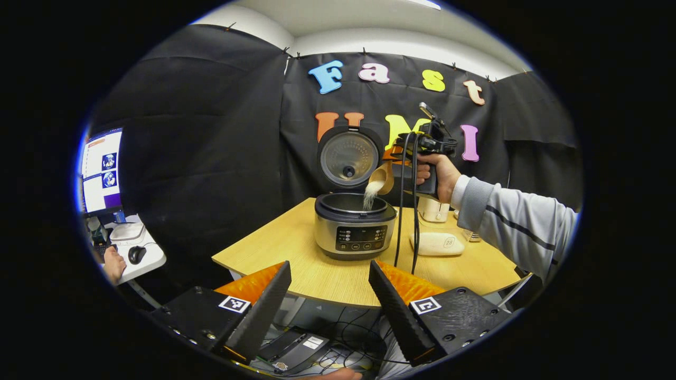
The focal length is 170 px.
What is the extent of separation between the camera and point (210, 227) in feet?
2.276

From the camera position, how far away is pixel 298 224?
64.9 cm

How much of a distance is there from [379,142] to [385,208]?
0.805 feet

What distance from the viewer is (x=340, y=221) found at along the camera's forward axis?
373 millimetres

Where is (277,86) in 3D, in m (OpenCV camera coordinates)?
(-0.428, -0.838, 0.896)

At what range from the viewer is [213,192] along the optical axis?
70.1 cm

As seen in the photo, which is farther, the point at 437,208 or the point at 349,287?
the point at 437,208

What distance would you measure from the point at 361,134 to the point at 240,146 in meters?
0.695

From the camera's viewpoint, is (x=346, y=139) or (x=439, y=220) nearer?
(x=346, y=139)

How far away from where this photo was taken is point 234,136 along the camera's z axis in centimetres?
75.1

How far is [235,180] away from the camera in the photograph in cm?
80.7

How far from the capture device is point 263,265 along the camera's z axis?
35.9 cm

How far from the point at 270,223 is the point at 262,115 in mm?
756

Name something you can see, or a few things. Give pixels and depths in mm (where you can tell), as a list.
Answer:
- wooden spoon (382, 178)
- wooden table (296, 258): 415 mm
- monitor (103, 168)
- rice cooker (354, 232): 379 mm

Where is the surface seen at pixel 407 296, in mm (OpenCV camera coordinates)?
(46, 78, 84)

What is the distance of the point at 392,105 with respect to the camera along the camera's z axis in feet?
3.086

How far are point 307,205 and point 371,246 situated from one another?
587 mm

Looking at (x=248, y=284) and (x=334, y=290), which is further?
(x=334, y=290)
